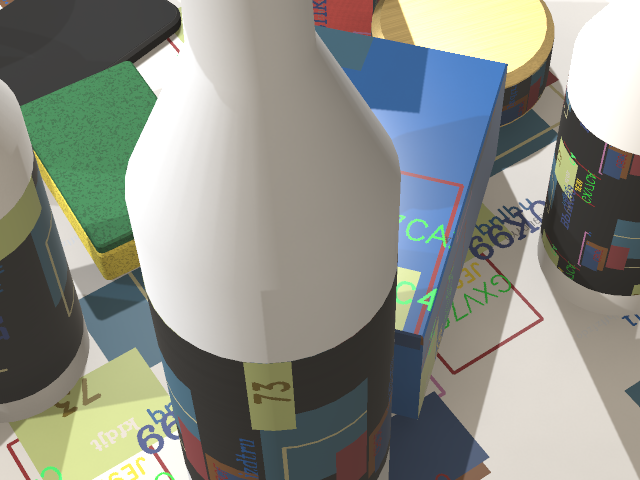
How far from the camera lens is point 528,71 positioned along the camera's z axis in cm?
59.5

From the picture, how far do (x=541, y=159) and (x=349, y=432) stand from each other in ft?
0.759

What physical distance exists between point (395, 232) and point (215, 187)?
0.203ft

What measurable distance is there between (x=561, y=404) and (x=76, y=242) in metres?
0.221

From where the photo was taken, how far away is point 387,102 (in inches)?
21.51

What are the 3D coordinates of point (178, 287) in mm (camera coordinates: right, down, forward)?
(-38, 13, 352)

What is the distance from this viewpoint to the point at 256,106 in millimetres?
315

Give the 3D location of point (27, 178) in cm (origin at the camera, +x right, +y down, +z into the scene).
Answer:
(-9.9, -2.1, 44.9)

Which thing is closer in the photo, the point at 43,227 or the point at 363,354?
the point at 363,354

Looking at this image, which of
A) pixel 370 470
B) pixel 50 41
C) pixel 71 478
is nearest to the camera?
pixel 370 470

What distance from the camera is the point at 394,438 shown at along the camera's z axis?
1.714 feet

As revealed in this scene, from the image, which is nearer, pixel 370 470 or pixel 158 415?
pixel 370 470

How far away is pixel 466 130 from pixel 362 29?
0.379 feet

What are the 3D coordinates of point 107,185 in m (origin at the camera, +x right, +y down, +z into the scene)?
(-0.091, -0.023, 0.568)

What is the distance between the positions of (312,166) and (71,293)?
0.704 ft

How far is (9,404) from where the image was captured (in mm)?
520

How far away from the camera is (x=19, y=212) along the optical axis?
1.474 feet

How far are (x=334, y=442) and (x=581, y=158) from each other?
153 millimetres

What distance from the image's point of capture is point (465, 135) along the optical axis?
1.754 feet

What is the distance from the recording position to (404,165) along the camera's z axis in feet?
1.725

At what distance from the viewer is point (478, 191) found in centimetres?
56.0

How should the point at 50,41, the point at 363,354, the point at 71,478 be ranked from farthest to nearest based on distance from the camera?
the point at 50,41
the point at 71,478
the point at 363,354

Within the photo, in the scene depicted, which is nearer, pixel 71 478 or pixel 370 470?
pixel 370 470
